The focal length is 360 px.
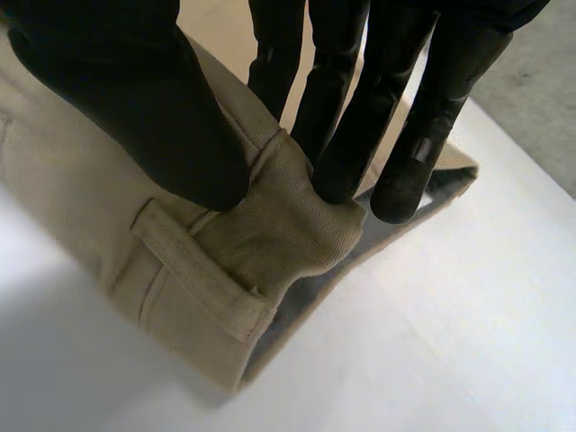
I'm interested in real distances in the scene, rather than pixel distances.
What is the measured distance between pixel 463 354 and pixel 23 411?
0.22m

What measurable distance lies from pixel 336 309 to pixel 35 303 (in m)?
0.13

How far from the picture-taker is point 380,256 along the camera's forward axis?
223 mm

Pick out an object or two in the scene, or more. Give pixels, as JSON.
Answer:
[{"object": "waistband", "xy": [271, 226]}]

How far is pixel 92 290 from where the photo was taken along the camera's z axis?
143mm

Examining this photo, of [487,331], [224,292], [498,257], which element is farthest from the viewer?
[498,257]

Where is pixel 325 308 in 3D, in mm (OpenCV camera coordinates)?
(21, 50, 185)

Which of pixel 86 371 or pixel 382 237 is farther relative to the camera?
pixel 382 237

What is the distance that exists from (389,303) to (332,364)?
5.6 centimetres

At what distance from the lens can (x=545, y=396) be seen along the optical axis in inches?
9.14

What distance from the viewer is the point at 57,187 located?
0.14 m

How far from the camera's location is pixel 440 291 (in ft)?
0.77

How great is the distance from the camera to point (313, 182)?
115 millimetres

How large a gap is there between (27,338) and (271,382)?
0.10 meters

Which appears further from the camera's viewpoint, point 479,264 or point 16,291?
point 479,264

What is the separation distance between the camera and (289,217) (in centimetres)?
11.6

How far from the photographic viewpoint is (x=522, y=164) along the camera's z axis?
1.769ft

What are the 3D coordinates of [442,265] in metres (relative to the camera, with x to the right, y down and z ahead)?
(0.113, 0.038, 0.252)
